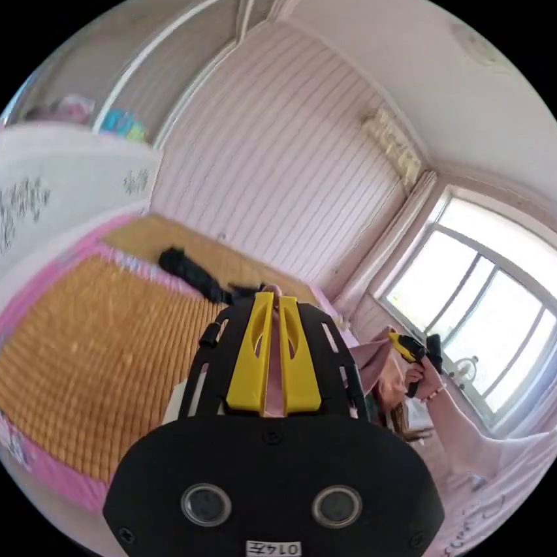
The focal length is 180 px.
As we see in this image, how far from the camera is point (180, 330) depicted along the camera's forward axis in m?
0.696

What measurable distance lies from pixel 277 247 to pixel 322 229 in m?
0.600

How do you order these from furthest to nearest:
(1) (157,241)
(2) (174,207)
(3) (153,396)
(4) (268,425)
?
(2) (174,207)
(1) (157,241)
(3) (153,396)
(4) (268,425)

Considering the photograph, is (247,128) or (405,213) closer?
(247,128)

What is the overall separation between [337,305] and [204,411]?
264.2cm

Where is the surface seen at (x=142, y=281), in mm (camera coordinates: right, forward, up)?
(-683, 777, -2)

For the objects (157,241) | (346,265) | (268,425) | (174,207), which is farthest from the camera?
(346,265)

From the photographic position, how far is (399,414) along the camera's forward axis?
2.257 feet

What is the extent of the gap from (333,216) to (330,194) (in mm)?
266

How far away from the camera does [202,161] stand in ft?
4.908

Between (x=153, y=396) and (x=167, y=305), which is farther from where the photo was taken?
(x=167, y=305)

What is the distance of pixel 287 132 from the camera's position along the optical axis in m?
1.516

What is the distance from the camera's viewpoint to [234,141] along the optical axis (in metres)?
1.469

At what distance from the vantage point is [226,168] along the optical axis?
5.207 ft

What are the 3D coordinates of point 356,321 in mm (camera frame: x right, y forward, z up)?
(1119, 2463, -607)

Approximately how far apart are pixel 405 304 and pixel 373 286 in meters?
0.513

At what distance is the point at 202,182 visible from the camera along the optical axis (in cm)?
159.8

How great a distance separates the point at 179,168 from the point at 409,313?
308.5 cm

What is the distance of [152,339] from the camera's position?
22.38 inches

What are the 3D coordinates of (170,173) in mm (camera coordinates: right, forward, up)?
(-1049, 1460, 1040)

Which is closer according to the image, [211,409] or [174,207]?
[211,409]

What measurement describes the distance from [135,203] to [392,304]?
315.8 cm

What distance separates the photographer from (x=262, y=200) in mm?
1836
